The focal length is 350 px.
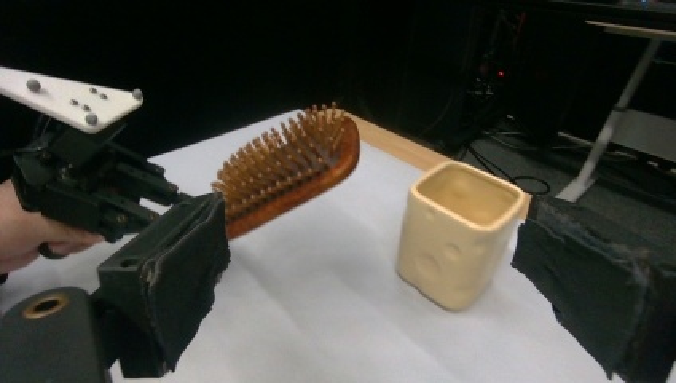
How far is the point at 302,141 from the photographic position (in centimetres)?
24.1

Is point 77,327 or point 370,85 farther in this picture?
point 370,85

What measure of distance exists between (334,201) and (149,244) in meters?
0.403

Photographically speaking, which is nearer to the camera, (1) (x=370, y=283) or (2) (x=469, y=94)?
(1) (x=370, y=283)

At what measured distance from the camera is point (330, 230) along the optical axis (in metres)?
0.422

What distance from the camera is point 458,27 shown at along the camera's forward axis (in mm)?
1381

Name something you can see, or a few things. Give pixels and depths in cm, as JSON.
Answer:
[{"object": "cup", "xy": [458, 235], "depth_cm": 27.8}, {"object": "hairbrush", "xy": [287, 171], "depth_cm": 24.2}]

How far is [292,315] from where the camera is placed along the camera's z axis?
1.071ft

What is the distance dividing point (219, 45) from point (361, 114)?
0.734 meters

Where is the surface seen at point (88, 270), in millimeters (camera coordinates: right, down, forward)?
(-264, 84, 364)

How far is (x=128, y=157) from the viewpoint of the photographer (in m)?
0.285

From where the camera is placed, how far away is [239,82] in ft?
4.222

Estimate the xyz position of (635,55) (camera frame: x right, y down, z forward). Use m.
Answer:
(1.133, -0.517, 1.310)

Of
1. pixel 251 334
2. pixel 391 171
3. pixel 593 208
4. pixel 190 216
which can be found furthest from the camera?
pixel 593 208

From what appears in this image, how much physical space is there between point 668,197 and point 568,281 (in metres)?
2.079

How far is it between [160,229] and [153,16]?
1.178 meters

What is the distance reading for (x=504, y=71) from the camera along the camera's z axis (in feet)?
6.108

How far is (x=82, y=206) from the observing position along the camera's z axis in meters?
0.234
